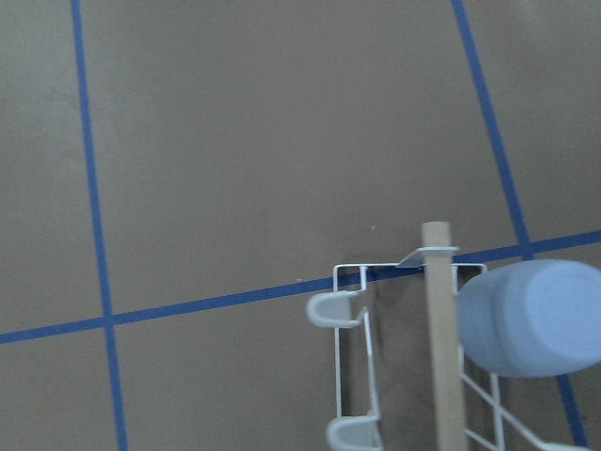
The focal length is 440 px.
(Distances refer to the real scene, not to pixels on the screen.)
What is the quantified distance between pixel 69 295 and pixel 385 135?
357 mm

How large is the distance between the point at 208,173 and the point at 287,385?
220 mm

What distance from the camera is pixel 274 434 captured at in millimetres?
398

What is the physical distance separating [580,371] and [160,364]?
377 mm

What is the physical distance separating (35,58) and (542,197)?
1.819ft

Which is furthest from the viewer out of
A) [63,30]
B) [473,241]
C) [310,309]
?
[63,30]

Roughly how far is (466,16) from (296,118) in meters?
0.191

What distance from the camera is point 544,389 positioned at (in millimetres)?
366

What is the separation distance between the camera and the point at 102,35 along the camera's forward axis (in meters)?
0.485

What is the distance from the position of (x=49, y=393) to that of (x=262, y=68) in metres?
0.394

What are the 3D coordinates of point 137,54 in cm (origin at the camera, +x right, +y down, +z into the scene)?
(-17.7, -18.8, 47.4)

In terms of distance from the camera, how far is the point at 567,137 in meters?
0.392

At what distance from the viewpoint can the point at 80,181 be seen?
1.520 feet

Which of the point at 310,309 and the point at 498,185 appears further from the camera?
the point at 498,185

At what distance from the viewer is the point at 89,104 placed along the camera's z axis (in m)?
0.475

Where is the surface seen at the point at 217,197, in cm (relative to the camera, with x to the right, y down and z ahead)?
(-8.3, -3.0, 43.7)

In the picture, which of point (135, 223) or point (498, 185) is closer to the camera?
point (498, 185)

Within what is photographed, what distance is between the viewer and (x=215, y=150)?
0.444 metres

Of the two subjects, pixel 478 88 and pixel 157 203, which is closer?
pixel 478 88

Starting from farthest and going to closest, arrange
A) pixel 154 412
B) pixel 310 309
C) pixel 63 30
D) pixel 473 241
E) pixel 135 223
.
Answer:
pixel 63 30 > pixel 135 223 > pixel 154 412 > pixel 473 241 > pixel 310 309

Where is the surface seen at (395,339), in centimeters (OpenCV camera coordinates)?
(8.6, 10.1, 39.2)

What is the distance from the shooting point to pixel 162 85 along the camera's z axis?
0.464 m

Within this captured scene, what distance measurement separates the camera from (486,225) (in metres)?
0.393
